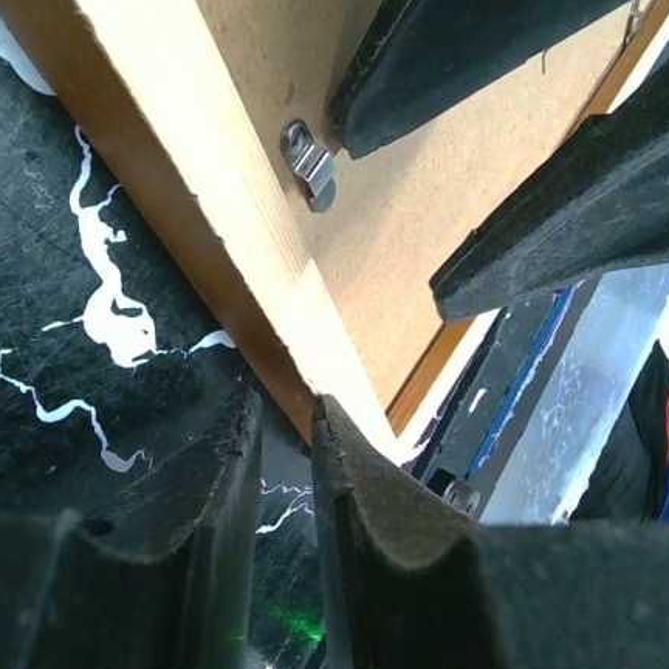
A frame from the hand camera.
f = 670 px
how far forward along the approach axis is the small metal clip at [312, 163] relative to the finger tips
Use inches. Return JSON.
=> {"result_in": 0.9}
